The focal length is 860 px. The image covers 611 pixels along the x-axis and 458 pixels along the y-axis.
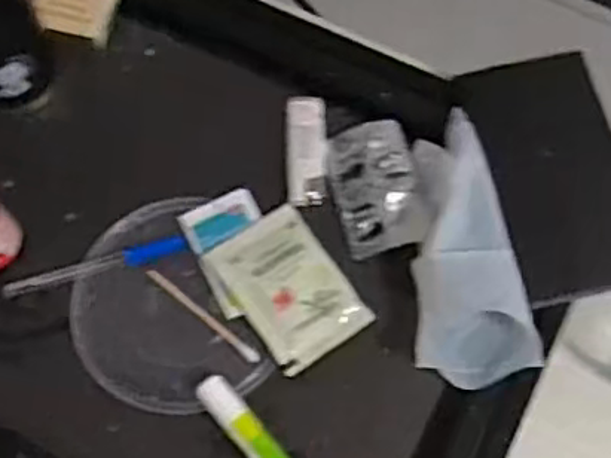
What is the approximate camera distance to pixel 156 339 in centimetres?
56.5

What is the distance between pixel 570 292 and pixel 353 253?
5.68 inches

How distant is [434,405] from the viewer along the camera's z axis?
0.547 meters

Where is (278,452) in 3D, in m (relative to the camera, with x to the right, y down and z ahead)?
(-0.016, 0.135, 0.524)

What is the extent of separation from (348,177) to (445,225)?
88 mm

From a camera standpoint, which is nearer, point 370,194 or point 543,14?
point 370,194

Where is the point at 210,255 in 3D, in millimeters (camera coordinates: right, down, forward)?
(-63, 17, 574)

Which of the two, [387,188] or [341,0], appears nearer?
[387,188]

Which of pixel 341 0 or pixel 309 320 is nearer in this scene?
pixel 309 320

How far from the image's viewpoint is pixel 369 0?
1.275 meters

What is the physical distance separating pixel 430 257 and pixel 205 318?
151 mm

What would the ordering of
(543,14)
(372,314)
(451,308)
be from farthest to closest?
1. (543,14)
2. (372,314)
3. (451,308)

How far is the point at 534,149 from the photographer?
579 mm

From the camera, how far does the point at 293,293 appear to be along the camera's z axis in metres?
0.565

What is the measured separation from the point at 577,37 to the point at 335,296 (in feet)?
2.789

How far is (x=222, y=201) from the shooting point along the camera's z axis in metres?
0.590

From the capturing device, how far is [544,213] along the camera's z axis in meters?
0.569

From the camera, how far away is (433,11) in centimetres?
128.1

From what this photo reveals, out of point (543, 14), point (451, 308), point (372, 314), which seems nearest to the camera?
point (451, 308)

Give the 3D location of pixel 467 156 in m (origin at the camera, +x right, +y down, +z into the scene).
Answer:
(0.104, -0.046, 0.550)

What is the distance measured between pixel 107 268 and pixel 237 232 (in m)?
0.089

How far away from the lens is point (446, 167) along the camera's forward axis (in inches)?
21.84

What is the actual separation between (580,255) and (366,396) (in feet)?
0.549
